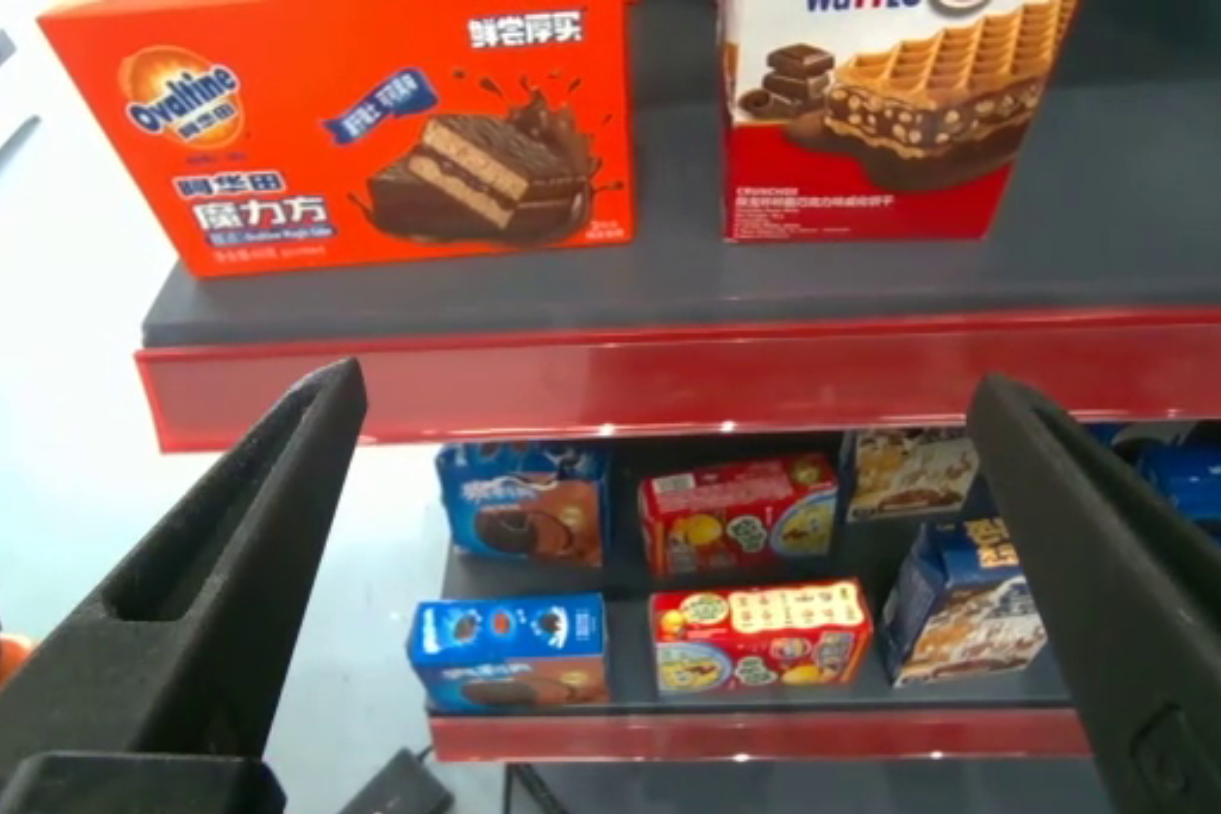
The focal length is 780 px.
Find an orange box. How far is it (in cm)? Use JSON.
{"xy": [341, 132], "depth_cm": 24.4}
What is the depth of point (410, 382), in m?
0.273
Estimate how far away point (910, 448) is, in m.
0.579
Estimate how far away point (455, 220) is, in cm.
27.1
